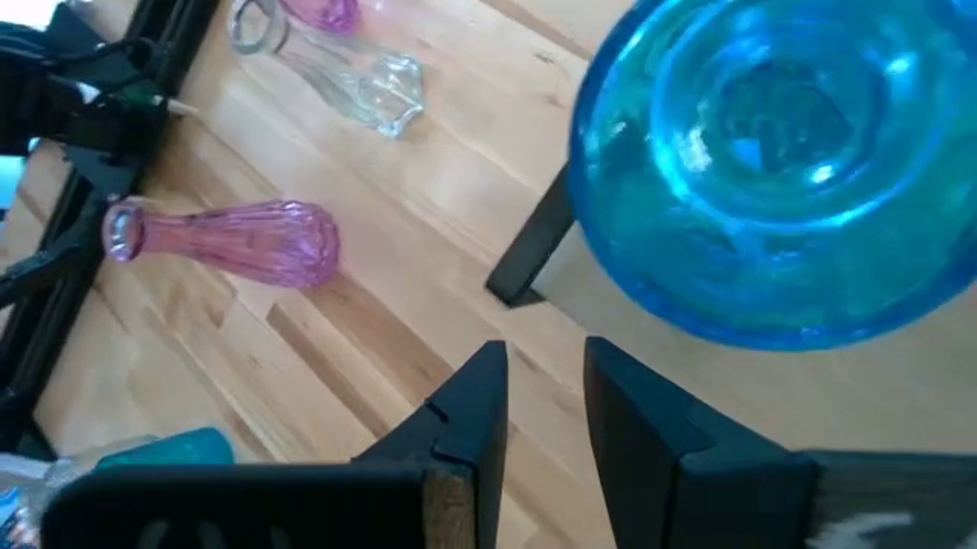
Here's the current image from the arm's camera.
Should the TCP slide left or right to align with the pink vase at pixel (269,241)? Left.
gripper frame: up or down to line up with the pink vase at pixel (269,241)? Down.
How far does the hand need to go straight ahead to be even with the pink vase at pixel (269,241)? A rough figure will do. About 24 cm.
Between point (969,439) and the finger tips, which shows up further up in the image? The finger tips.
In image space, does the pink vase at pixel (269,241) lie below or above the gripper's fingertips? Above.
